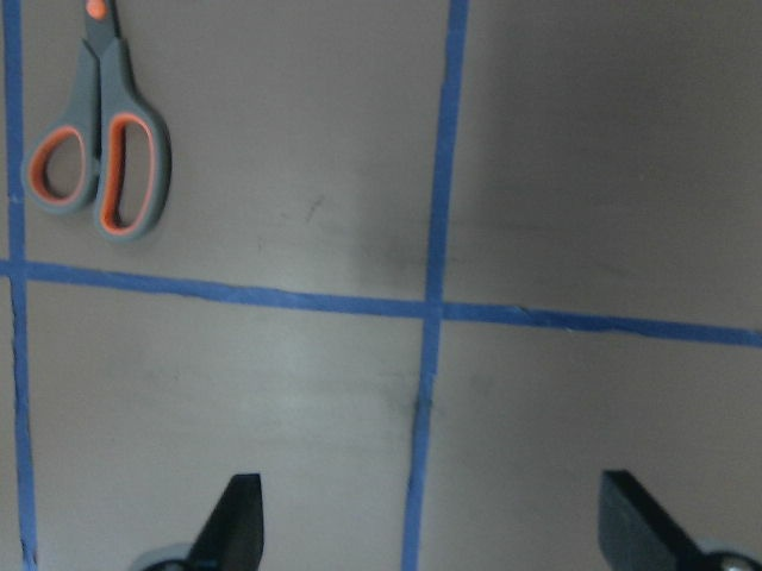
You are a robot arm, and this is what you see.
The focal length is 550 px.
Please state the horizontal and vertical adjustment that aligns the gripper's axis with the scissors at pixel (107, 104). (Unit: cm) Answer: left: 16.2, then up: 14.2
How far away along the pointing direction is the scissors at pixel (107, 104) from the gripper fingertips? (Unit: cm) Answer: 15.3
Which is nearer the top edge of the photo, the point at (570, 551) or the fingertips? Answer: the fingertips
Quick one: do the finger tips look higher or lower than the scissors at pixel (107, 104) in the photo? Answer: lower
